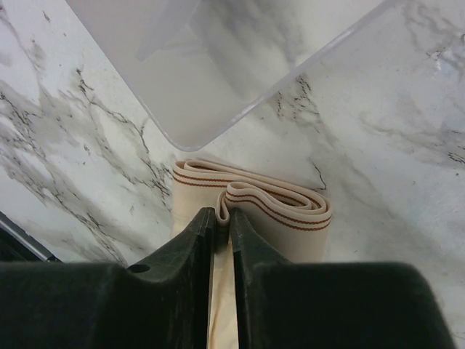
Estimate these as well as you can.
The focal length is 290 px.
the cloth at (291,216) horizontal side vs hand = right
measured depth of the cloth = 0.13 m
